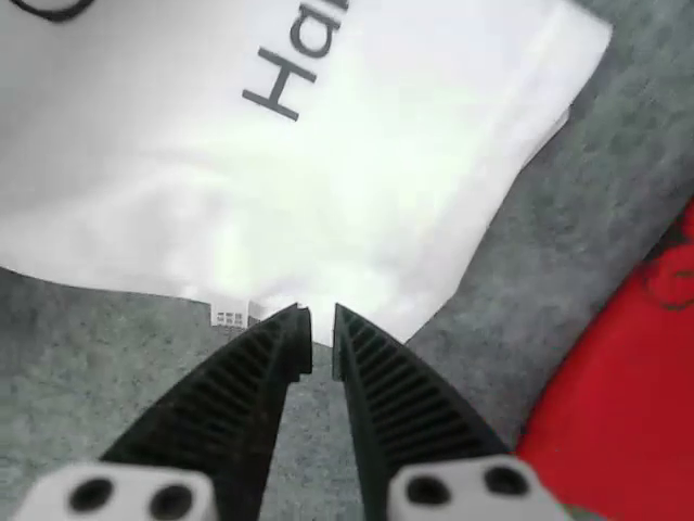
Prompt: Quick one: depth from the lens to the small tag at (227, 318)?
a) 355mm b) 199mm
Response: b

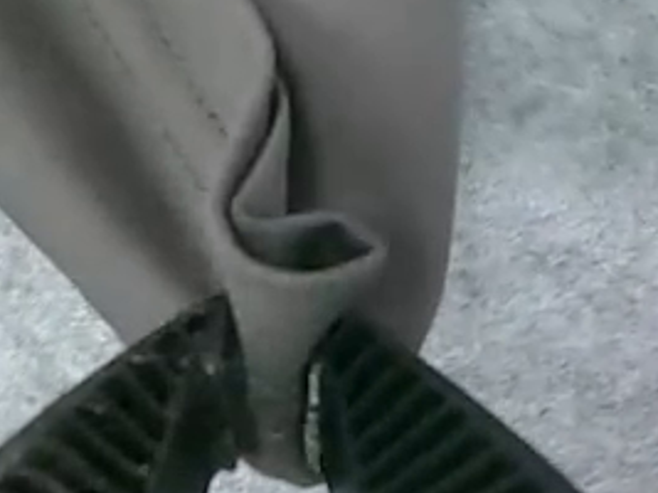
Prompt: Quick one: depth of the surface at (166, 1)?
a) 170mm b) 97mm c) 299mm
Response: a

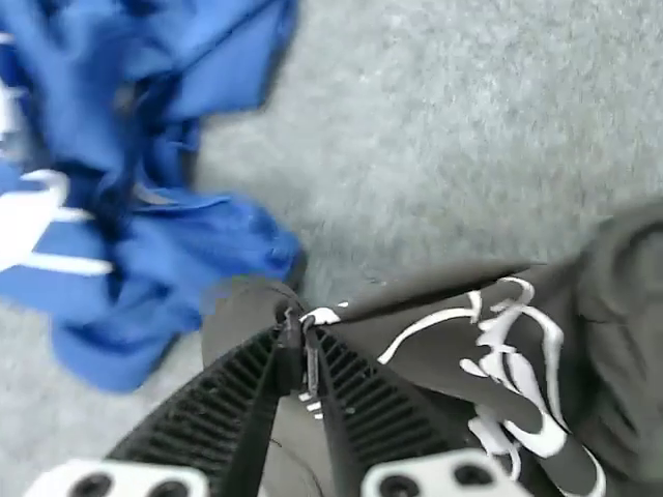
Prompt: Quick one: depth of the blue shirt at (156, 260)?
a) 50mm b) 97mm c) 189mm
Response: c

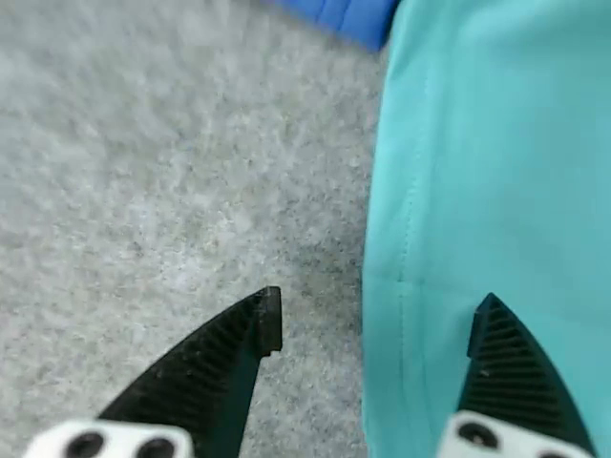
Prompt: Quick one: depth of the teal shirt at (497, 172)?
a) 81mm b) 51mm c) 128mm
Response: c

